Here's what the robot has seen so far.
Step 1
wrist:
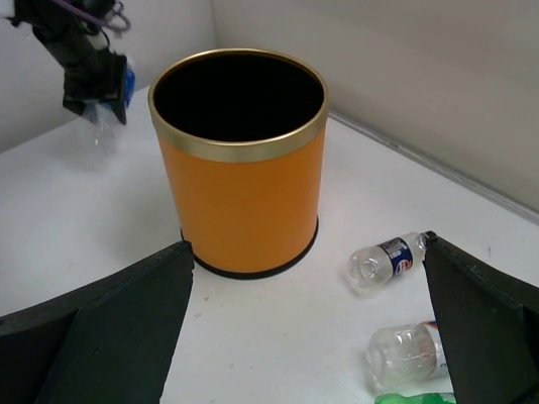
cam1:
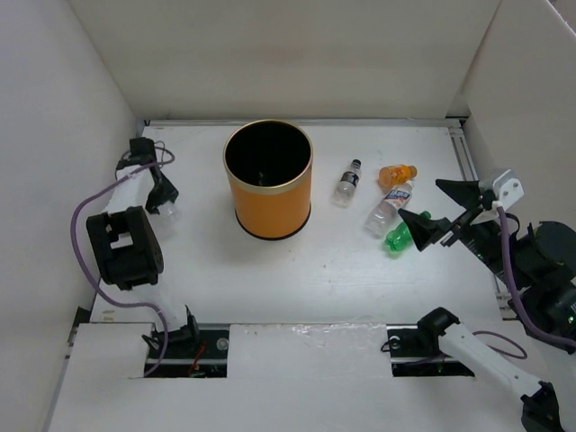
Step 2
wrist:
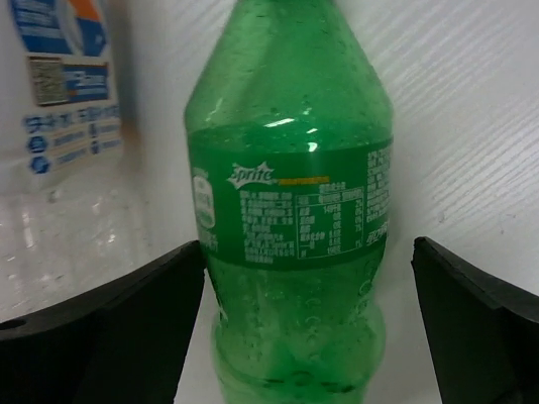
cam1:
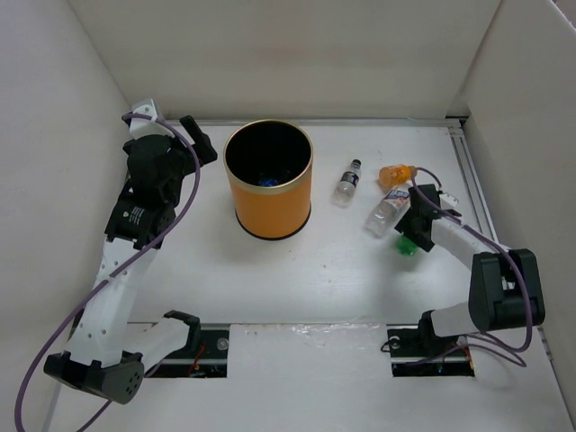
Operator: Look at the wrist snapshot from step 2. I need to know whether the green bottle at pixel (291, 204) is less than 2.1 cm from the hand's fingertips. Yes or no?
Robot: no
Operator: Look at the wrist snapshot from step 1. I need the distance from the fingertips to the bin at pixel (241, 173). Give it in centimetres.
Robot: 32.0
